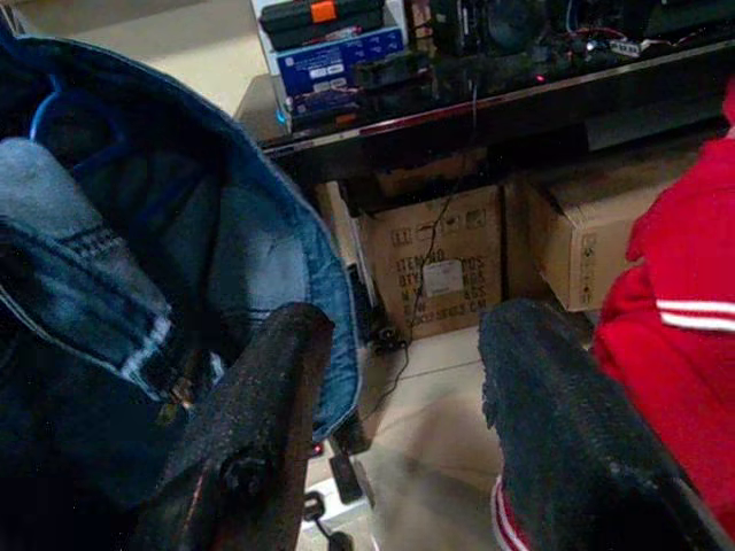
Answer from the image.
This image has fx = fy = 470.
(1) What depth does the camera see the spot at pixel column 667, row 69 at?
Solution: 62.1 centimeters
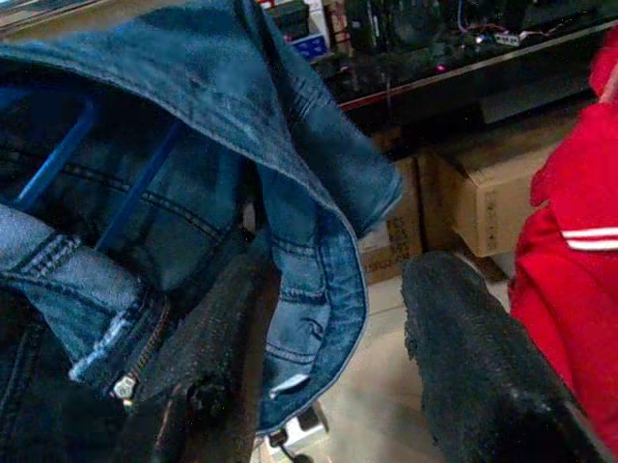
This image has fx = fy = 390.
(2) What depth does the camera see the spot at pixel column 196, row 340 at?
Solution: 6.6 centimeters
